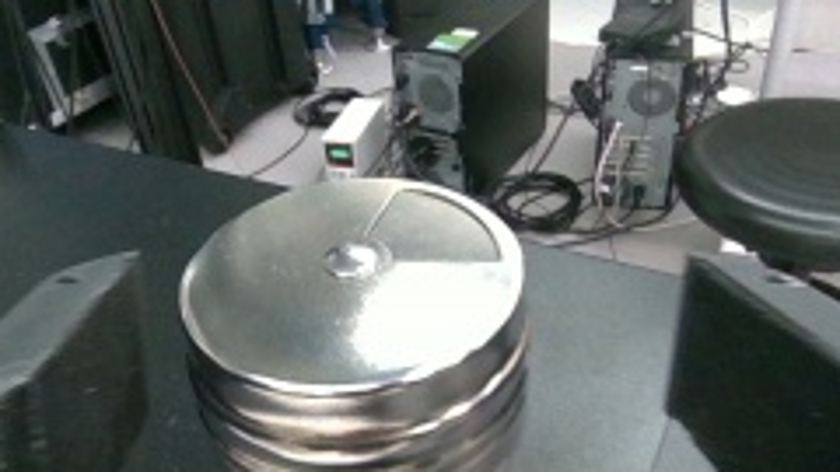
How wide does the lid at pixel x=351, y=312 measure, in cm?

About 3.7cm.

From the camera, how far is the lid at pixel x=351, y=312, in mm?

Approximately 84mm.

